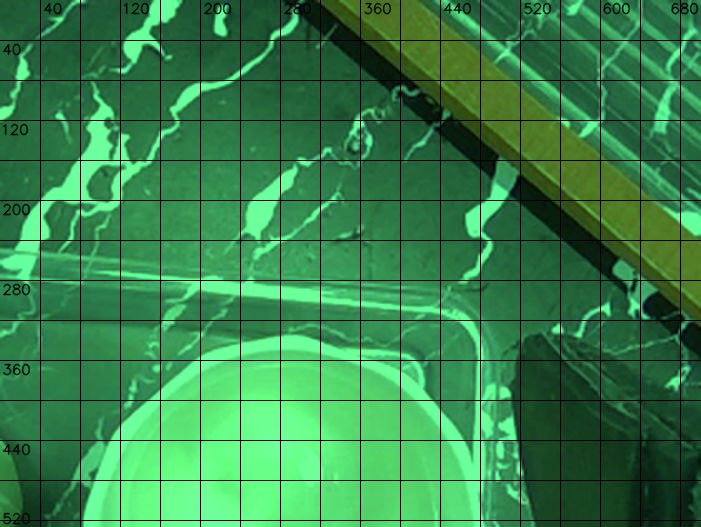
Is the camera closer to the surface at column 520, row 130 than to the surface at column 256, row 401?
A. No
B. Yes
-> A
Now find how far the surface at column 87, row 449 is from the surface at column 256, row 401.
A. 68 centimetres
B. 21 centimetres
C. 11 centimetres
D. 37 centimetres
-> C
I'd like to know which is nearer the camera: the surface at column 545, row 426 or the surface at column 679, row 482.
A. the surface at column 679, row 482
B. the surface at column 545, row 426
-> A
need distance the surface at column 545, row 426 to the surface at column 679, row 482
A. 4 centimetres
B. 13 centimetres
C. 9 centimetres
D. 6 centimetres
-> A
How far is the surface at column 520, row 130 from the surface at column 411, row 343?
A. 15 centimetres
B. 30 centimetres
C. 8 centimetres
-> C
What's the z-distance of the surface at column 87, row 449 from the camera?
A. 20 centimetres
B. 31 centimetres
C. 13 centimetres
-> B
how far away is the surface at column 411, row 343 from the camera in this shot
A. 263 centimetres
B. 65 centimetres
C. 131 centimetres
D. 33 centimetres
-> D
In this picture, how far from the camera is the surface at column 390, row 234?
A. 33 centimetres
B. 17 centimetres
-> A
